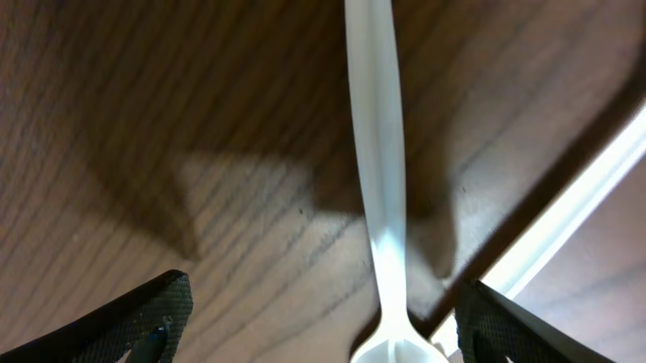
<question>Determine how far the end effector tips are from the spoon at (x=396, y=344).</question>
<answer>4 cm.</answer>
